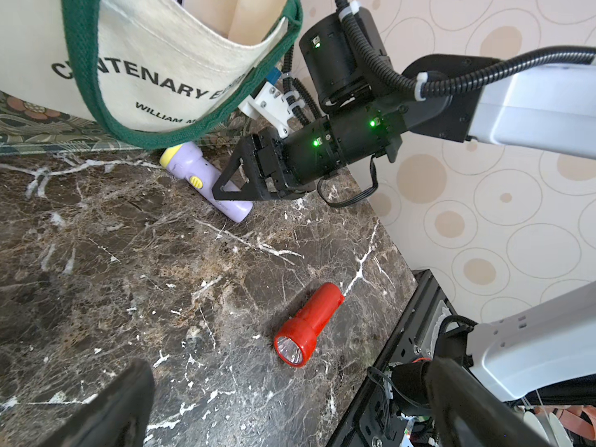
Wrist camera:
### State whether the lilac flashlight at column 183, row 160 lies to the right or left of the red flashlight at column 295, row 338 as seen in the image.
left

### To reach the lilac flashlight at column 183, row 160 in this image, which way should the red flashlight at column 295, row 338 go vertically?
up

